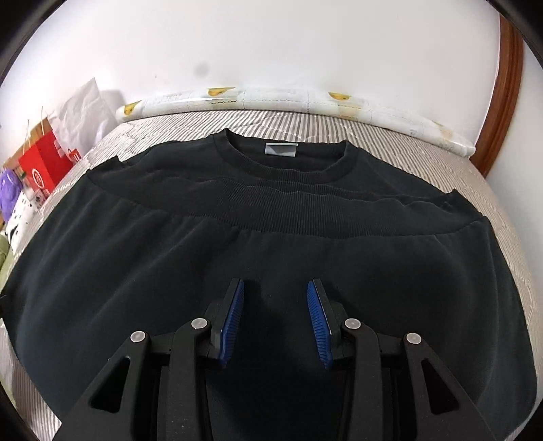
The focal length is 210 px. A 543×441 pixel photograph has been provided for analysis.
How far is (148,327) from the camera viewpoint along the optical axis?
9.2cm

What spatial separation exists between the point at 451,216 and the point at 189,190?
0.837 feet

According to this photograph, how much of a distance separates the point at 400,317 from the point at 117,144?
1.644ft

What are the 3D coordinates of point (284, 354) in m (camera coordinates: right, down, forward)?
(0.004, 0.062, 0.092)

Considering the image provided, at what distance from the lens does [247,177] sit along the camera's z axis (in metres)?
0.200

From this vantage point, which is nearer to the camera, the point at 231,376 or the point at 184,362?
the point at 184,362

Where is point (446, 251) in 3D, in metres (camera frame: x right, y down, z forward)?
(0.130, 0.016, 0.123)

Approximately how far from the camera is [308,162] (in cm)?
21.6

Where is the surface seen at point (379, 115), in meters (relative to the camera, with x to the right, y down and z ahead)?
(0.200, -0.223, 0.329)

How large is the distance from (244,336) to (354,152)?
0.745 feet

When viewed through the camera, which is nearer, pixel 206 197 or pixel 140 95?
pixel 206 197

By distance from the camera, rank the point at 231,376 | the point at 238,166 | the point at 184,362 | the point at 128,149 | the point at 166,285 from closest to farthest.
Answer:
the point at 184,362 < the point at 231,376 < the point at 166,285 < the point at 238,166 < the point at 128,149

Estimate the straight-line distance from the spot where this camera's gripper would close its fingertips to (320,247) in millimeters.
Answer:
38

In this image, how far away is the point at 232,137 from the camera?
0.825ft

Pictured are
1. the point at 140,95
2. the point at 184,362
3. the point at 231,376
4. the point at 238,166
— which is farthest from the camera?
the point at 140,95

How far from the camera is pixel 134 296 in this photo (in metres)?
0.100

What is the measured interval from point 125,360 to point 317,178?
0.199 meters

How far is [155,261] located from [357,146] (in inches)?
11.69

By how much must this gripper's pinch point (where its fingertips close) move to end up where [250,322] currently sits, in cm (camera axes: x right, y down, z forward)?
(-1.5, 1.2, -2.6)

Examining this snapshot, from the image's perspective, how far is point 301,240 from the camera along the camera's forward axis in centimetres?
14.0

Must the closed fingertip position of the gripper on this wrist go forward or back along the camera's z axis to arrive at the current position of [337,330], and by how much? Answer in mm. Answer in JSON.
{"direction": "back", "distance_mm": 56}

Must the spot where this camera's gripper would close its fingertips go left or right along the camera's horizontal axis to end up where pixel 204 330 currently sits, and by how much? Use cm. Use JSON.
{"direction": "left", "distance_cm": 2.9}

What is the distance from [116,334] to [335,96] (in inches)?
18.13

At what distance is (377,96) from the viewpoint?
1.115 ft

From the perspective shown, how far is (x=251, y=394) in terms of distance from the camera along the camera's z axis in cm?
7.9

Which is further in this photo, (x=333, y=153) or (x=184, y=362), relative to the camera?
(x=333, y=153)

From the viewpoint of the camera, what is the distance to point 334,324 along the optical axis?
7.7 centimetres
